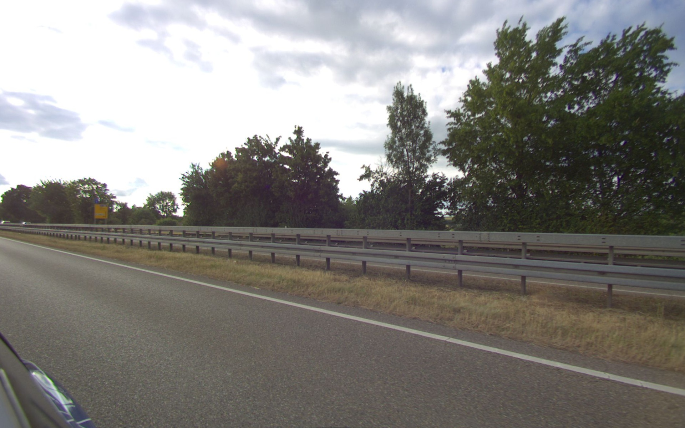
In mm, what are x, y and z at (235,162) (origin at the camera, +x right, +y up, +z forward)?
(-11504, 5517, 40157)

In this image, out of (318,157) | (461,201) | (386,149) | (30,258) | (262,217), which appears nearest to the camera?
(30,258)

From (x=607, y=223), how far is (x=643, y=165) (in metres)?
2.70

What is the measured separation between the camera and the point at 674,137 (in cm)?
1406

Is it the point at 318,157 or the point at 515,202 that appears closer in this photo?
the point at 515,202

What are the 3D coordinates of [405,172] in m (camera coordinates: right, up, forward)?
(4.15, 2.37, 21.52)

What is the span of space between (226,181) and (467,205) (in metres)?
25.5

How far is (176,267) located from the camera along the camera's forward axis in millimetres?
10452

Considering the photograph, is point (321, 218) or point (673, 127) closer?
point (673, 127)

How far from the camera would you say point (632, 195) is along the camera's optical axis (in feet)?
49.9

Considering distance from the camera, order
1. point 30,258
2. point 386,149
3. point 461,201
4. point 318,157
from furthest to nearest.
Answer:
point 318,157
point 386,149
point 461,201
point 30,258

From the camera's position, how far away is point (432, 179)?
2221cm

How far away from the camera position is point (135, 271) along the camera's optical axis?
10.2 meters

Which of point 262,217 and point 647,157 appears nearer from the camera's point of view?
point 647,157

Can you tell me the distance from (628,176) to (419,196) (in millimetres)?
9856

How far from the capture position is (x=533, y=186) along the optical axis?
17.3 metres

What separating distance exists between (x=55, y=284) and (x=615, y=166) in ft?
65.2

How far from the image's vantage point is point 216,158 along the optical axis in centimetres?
3860

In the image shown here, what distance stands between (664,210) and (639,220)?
2.92 ft

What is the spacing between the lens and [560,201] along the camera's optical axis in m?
16.6

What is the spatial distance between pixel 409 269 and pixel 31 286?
29.4 ft

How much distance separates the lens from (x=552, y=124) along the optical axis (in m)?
15.7

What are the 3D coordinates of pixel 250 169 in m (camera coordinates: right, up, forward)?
(-7.67, 3.78, 31.72)
